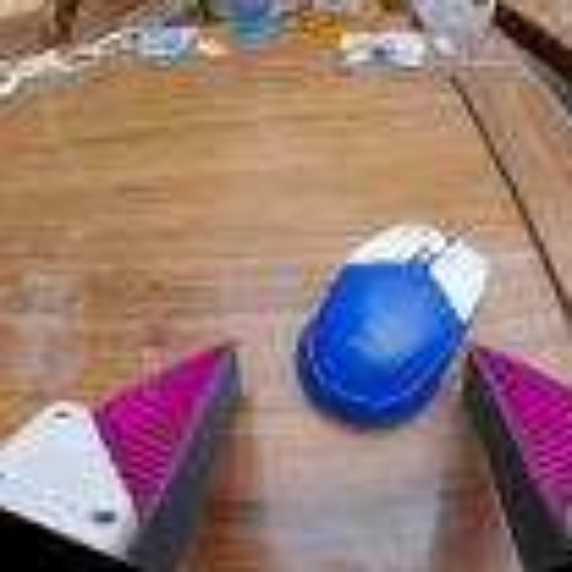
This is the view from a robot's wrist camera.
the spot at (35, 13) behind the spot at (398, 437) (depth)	1.074 m
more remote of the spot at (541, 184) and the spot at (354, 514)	the spot at (541, 184)
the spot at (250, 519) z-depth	0.177 m
